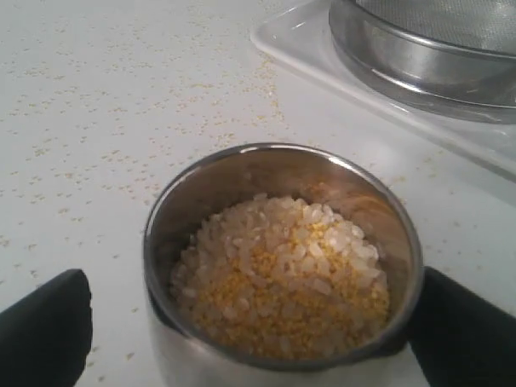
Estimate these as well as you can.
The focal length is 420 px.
Q1. From the camera's view, does the sieve located at (437, 55) add to the count of things on the gripper's left side?
A1. no

Q2. Swiping the sieve located at (437, 55) toward the gripper: left or right, from the camera's view?
A2. left

